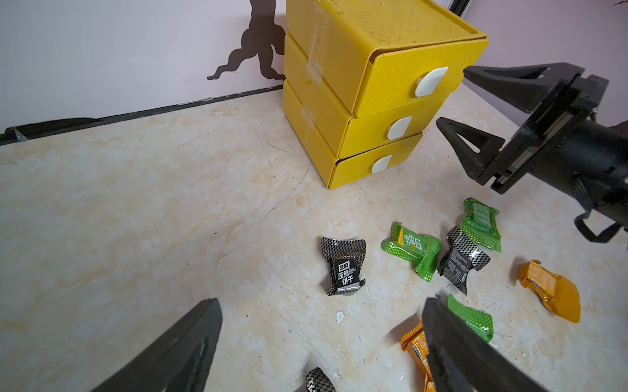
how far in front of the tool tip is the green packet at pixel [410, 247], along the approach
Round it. The green packet at pixel [410, 247] is 0.19 m ahead.
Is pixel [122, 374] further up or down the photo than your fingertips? Pixel [122, 374] is further down in the photo.
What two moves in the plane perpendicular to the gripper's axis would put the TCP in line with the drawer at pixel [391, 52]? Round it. The in-plane displacement from the gripper axis to the drawer at pixel [391, 52] amounts to 0.07 m right and 0.10 m up.
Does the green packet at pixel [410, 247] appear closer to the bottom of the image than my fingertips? No.
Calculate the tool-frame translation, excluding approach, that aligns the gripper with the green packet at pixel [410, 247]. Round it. To line the gripper up with the green packet at pixel [410, 247] in its own frame, it should move 0.14 m right and 0.14 m down.
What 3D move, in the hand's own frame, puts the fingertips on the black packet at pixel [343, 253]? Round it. The fingertips will meet the black packet at pixel [343, 253] after a gripper-frame move of 0.04 m right, 0.14 m down and 0.18 m forward.
